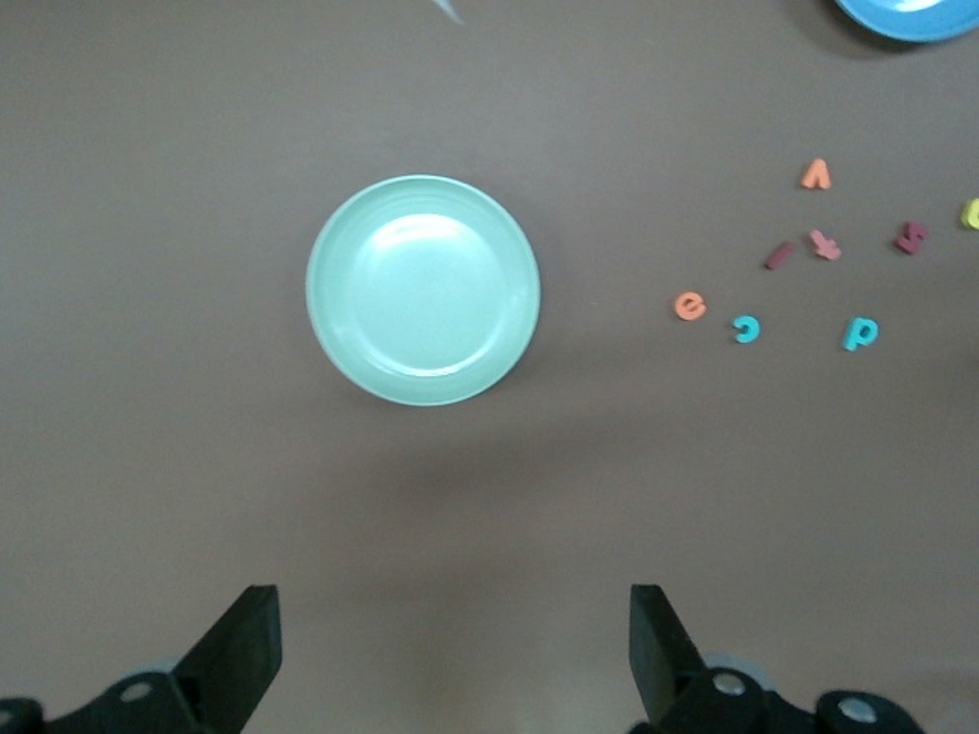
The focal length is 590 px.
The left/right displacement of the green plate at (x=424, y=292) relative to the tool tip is 0.05 m to the left.
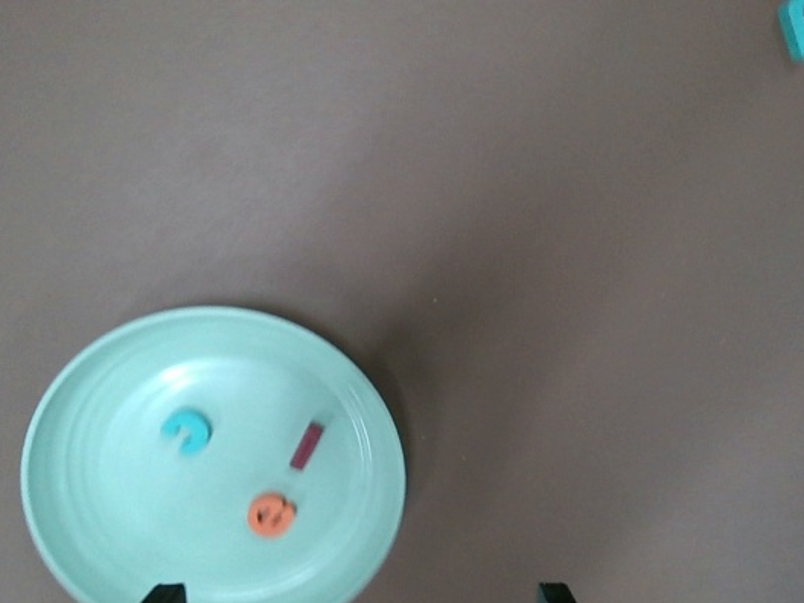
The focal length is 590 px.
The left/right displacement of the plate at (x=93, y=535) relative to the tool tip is 0.16 m to the left.
